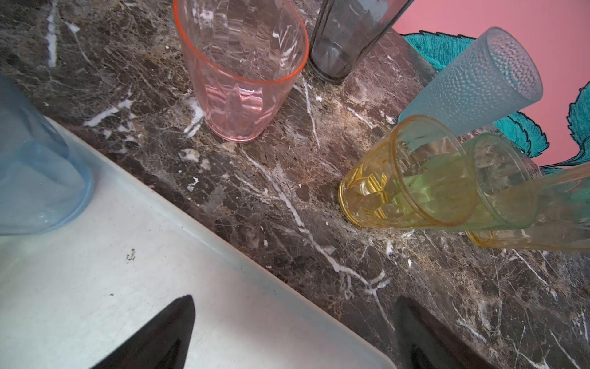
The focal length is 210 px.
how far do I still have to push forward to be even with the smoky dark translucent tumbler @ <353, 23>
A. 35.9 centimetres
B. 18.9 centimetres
B. 18.9 centimetres
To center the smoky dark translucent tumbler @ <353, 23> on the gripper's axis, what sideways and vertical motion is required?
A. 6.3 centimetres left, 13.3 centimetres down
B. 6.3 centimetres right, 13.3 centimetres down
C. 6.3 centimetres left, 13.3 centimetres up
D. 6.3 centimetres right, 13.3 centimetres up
D. 6.3 centimetres right, 13.3 centimetres up
